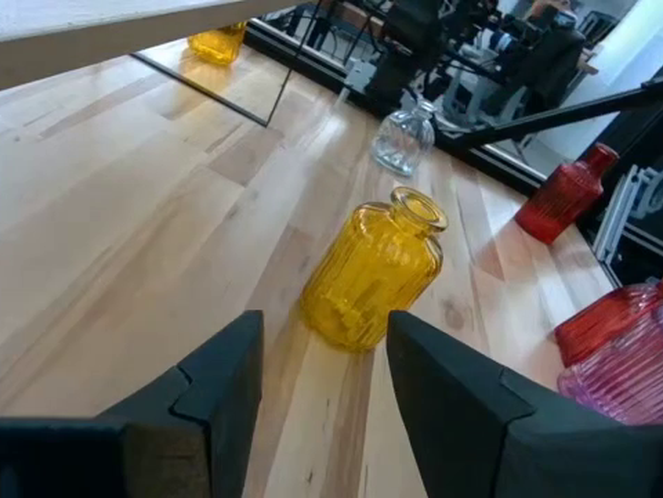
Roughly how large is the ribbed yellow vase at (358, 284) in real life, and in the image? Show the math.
Physical span ~ 10.5 cm
Opposite edges: (317, 332), (433, 199)
Apparent span = sqrt((433 - 317)**2 + (332 - 199)**2) = 176 px
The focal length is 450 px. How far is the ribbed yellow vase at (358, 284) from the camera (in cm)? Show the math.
Distance = focal length * physical span / apparent span = 450 * 10.5 / 176 = 26.8 cm
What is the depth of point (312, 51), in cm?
74.1
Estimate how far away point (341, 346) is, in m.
0.281
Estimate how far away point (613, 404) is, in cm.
30.7
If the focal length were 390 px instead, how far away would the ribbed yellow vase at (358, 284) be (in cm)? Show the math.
Distance = focal length * physical span / apparent span = 390 * 10.5 / 176 = 23.3 cm
